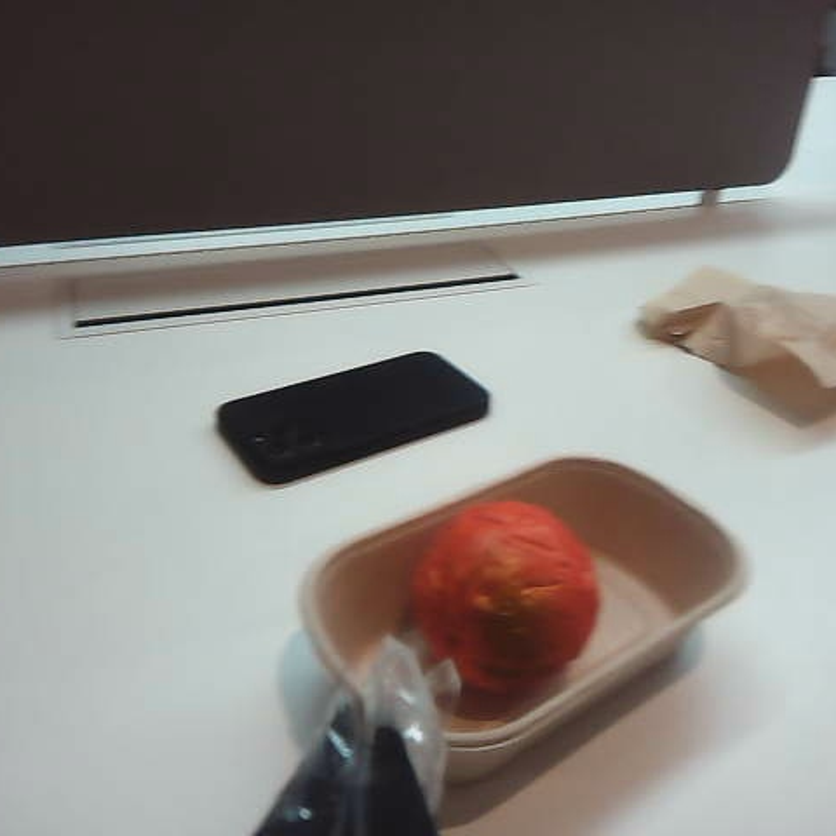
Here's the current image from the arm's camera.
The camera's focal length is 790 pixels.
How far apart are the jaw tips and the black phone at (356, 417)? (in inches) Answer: 15.6 inches.
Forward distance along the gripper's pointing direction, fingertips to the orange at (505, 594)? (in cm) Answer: 16.0 centimeters.
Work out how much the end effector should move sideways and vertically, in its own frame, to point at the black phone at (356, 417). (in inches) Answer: Left by 1.8 inches and down by 6.1 inches.
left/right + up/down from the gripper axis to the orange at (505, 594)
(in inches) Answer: Right by 1.3 inches and down by 4.7 inches.
